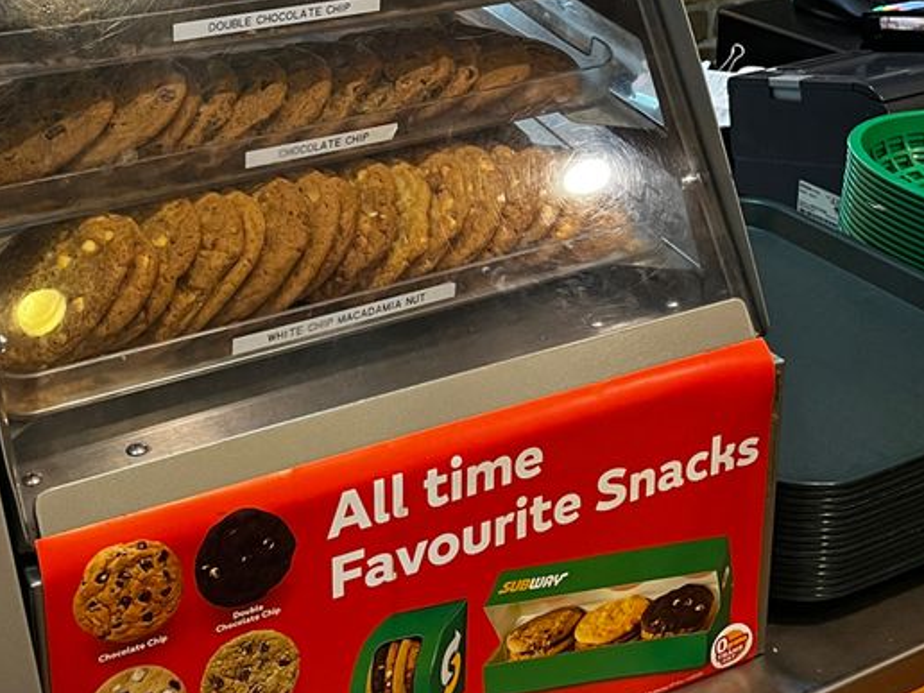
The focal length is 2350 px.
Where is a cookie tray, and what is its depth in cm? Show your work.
Pixel: (425, 292)
Edge pixels: (6, 405), (683, 201)
Size in pixels = √((683 - 6)² + (405 - 201)²) = 707 px
Physical size ≈ 39.2 cm
Depth = focal length × physical size / size in pixels = 2350 × 39.2 / 707 = 130.3 cm
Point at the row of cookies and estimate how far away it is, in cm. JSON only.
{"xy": [278, 246], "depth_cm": 125.9}
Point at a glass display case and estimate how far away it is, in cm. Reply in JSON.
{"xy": [244, 2], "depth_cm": 126.7}
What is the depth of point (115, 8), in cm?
124.2
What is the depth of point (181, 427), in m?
1.192
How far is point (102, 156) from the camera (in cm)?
124.1
